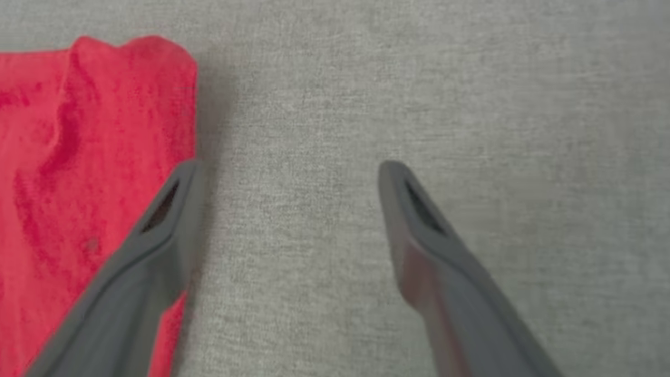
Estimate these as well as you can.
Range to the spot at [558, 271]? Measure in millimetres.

158 millimetres

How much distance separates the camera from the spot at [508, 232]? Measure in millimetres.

163 millimetres

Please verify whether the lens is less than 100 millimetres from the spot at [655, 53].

No

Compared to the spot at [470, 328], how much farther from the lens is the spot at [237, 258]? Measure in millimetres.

101 millimetres

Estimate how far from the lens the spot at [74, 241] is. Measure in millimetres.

177 millimetres

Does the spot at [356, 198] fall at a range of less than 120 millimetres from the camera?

No

